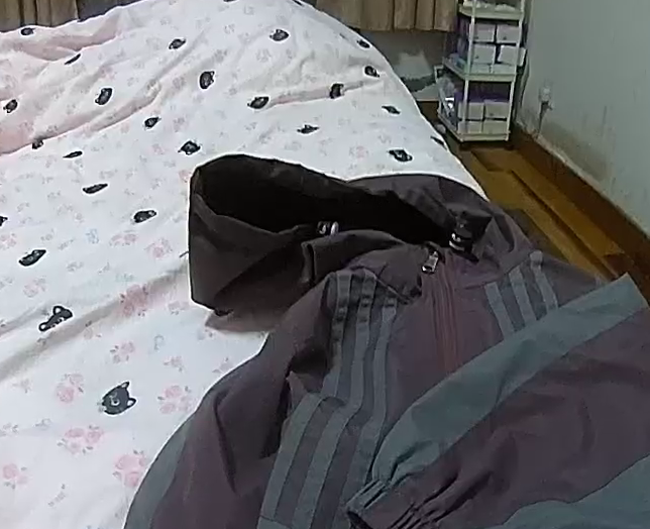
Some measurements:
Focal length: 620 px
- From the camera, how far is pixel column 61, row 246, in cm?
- 63.0 cm
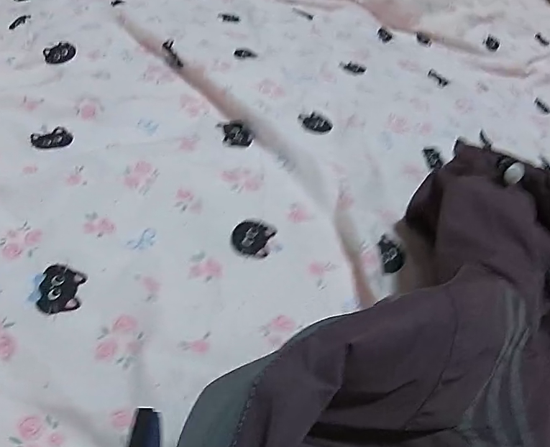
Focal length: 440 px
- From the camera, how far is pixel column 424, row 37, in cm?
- 66.8 cm
